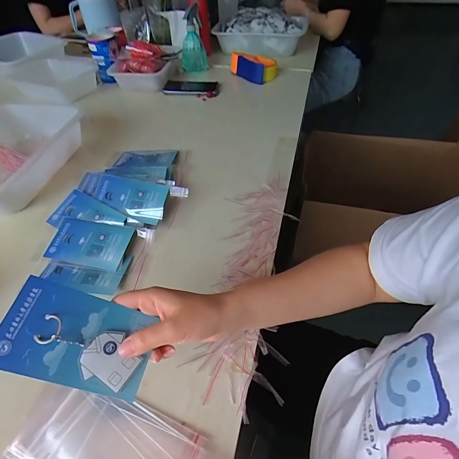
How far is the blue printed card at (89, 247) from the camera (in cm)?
47.8
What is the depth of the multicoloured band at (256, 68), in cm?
88.0
